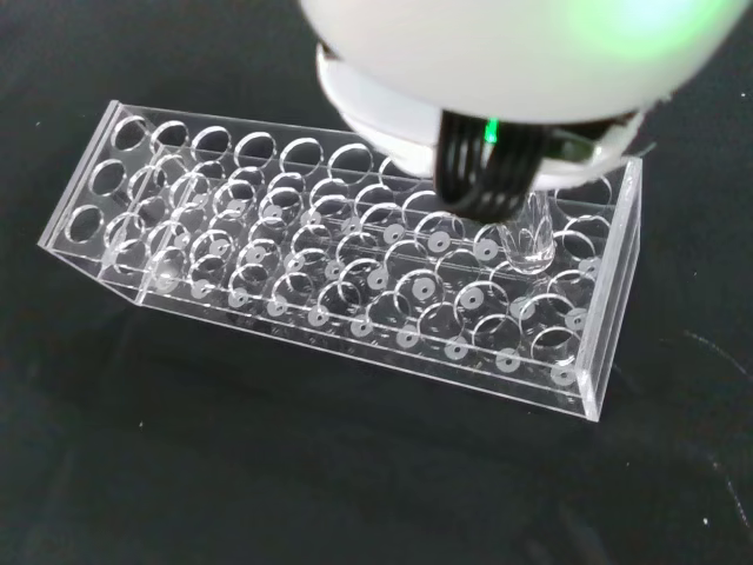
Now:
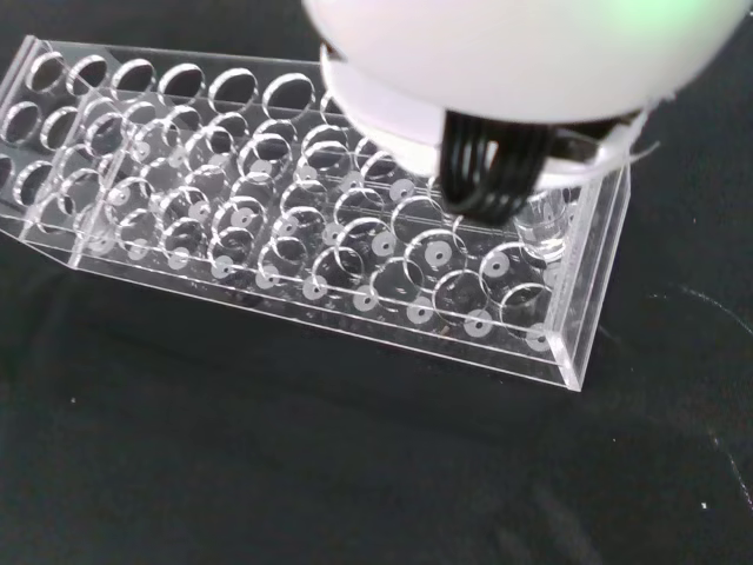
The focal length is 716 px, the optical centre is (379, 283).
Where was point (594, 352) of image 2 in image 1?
[609, 387]
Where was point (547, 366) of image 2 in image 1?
[569, 398]
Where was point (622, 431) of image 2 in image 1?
[635, 457]
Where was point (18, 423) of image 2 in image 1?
[86, 443]
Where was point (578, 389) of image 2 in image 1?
[596, 419]
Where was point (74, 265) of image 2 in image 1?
[140, 301]
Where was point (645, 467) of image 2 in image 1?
[655, 489]
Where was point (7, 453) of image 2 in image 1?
[76, 471]
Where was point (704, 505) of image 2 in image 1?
[705, 521]
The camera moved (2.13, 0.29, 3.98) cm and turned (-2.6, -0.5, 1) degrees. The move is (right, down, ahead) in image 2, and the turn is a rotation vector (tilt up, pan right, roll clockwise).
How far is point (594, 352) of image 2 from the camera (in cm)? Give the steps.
Match in image 1: (609, 387)
Lens distortion: small
Corrected for the turn = (609, 387) rotated by (2.6, 0.5, -1) degrees = (616, 350)
Disparity in x = 616 - 594 = 22 px
Pixels from centre = 616 - 379 = 237 px
Depth = (focal length * move right - pixels from centre * move ahead) / disparity = (716 * 2.13 - 237 * 3.98) / 22 = (1525.08 - 943.26) / 22 = 581.82 / 22 = 26.4 cm
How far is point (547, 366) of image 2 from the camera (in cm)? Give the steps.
Match in image 1: (569, 398)
Lens distortion: small
Corrected for the turn = (569, 398) rotated by (2.6, 0.5, -1) degrees = (576, 362)
Disparity in x = 576 - 547 = 29 px
Pixels from centre = 576 - 379 = 197 px
Depth = (focal length * move right - pixels from centre * move ahead) / disparity = (716 * 2.13 - 197 * 3.98) / 29 = (1525.08 - 784.06) / 29 = 741.02 / 29 = 25.6 cm
